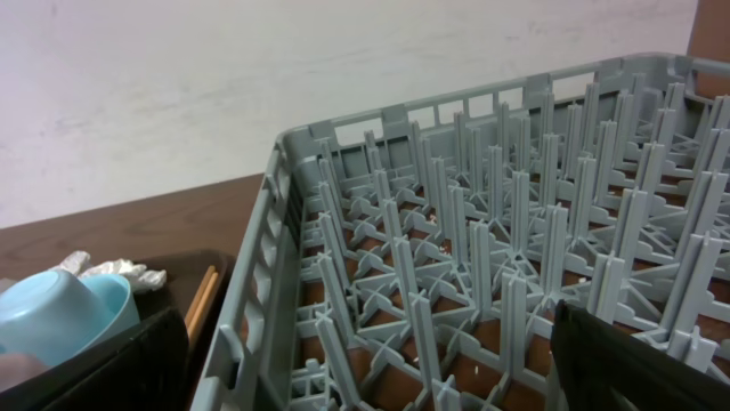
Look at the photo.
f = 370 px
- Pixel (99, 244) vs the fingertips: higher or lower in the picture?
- Higher
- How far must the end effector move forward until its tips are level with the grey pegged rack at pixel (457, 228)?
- 19.7 centimeters
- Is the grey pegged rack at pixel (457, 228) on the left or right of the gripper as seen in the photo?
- Right
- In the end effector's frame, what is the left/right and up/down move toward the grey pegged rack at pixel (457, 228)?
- Right by 7.8 centimeters, then down by 7.4 centimeters
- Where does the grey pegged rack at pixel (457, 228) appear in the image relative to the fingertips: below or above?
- Above
